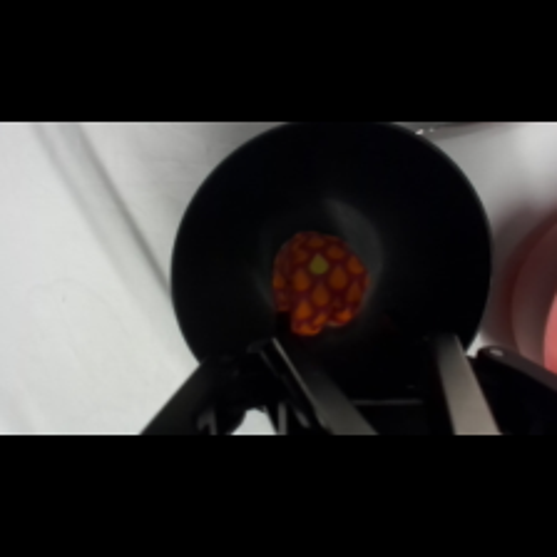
**what depth is the red bowl at pixel (x=538, y=292) at
A. 181 millimetres
B. 295 millimetres**
A

**what depth is the black bowl at pixel (x=225, y=262) at
A. 48 millimetres
B. 200 millimetres
C. 98 millimetres**
B

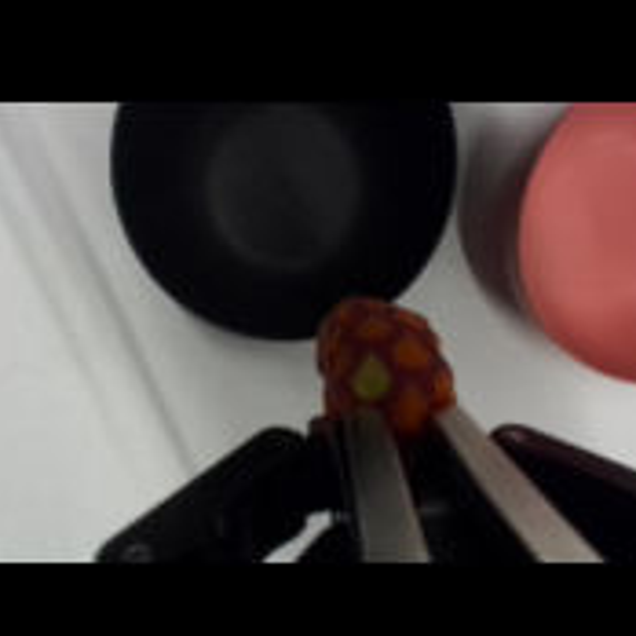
**what depth is the red ball at pixel (x=385, y=367) at
A. 117 millimetres
B. 80 millimetres**
A

**what depth is the glossy black bowl at pixel (x=283, y=213) at
A. 286 millimetres
B. 147 millimetres
C. 557 millimetres
D. 1082 millimetres**
A

